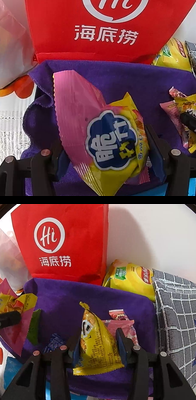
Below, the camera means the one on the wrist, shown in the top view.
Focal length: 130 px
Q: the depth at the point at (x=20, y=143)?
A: 16.9 cm
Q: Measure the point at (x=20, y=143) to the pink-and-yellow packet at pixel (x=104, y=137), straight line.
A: 16.0 cm
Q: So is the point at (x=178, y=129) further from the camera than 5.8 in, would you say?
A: yes
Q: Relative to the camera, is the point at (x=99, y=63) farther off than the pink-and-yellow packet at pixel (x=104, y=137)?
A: yes
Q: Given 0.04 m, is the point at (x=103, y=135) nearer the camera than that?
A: no
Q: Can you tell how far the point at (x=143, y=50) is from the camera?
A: 20.6 cm
